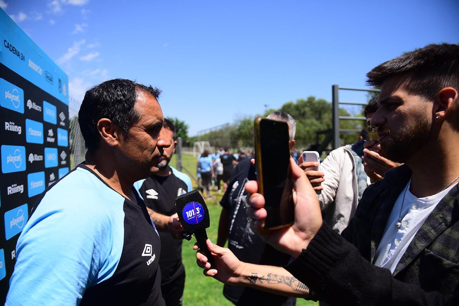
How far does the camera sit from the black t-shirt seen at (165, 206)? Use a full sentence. The black t-shirt seen at (165, 206) sits 64.7 inches from the camera.
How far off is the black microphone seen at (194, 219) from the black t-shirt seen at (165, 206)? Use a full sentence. The black t-shirt seen at (165, 206) and the black microphone seen at (194, 219) sit about 29.8 inches from each other.
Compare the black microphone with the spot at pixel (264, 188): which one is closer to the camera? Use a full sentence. Of the black microphone and the spot at pixel (264, 188), the shallower in depth is the spot at pixel (264, 188).
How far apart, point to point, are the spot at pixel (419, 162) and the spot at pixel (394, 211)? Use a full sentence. The spot at pixel (419, 162) and the spot at pixel (394, 211) are 5.4 inches apart.
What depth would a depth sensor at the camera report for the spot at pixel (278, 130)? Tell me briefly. The spot at pixel (278, 130) sits 24.6 inches from the camera.
